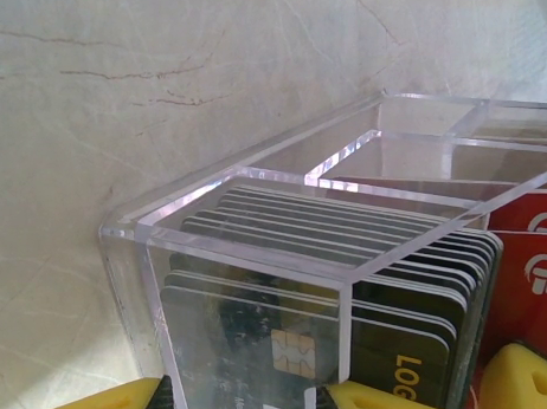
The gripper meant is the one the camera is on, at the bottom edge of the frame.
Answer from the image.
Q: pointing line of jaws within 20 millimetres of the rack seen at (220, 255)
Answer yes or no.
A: no
